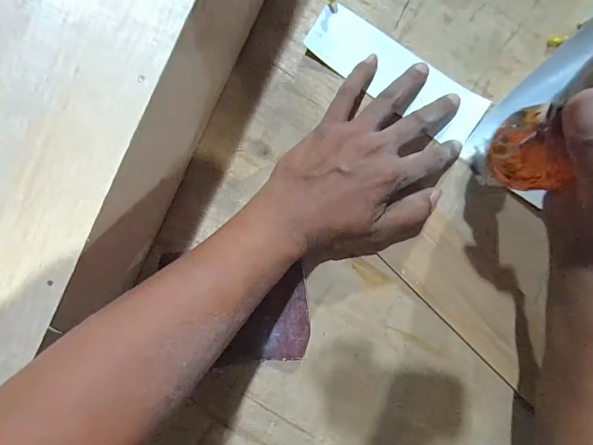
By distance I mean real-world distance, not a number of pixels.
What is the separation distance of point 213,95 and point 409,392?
11.50 inches

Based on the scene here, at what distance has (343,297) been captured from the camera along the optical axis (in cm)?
29.5

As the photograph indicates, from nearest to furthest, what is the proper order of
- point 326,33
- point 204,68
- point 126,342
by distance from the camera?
point 126,342
point 204,68
point 326,33

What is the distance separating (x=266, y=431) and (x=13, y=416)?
0.680 feet

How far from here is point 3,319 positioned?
0.196m

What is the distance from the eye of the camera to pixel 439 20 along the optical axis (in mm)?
277

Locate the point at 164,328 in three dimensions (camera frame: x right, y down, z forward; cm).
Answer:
(-6.4, 5.2, 17.7)

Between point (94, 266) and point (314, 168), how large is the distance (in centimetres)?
14.9

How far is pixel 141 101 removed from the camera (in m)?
0.186

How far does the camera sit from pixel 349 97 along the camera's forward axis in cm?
26.3

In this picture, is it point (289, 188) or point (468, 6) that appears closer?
point (289, 188)

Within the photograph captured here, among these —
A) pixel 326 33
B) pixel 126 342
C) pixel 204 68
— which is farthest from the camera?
pixel 326 33

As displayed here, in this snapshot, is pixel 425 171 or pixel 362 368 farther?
pixel 362 368

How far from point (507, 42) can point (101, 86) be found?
0.304 meters

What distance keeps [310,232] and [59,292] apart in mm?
145

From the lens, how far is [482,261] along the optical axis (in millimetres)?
291

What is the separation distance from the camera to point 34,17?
18.4cm

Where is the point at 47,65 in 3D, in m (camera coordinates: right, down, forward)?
(-0.125, -0.079, 0.186)

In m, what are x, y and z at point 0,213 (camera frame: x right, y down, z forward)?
(-0.152, -0.005, 0.193)

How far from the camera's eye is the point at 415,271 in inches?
11.25

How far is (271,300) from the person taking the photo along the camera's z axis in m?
0.283

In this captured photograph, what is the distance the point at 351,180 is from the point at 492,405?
0.241 meters

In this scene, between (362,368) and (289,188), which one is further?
(362,368)
